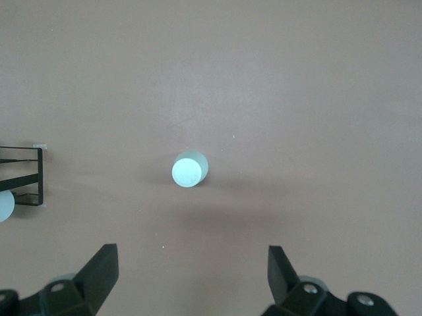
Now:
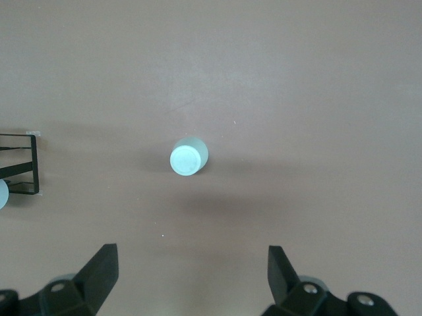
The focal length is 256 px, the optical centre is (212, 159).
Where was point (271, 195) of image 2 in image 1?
[270, 207]
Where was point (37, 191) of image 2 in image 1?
[41, 203]
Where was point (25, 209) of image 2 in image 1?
[28, 220]
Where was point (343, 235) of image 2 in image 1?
[340, 246]
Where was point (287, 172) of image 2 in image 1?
[285, 185]
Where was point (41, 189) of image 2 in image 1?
[45, 200]
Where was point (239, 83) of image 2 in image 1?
[237, 100]
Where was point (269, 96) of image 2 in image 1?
[266, 112]
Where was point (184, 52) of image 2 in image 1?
[186, 70]
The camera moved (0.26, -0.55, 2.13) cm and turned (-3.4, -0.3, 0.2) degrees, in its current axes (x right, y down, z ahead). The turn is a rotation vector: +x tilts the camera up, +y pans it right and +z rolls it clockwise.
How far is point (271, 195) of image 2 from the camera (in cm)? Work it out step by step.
In image 1: (270, 207)
Lens distortion: small
Corrected for the turn = (270, 207) rotated by (3.4, 0.3, -0.2) degrees = (271, 191)
Disparity in y = 191 - 195 = -4 px, too small to triangulate
Estimated depth ≈ 55.5 cm
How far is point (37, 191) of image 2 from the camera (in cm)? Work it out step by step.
In image 1: (41, 203)
Lens distortion: small
Corrected for the turn = (41, 203) rotated by (3.4, 0.3, -0.2) degrees = (44, 188)
Disparity in x = 44 - 37 = 7 px, too small to triangulate
Estimated depth ≈ 56.7 cm
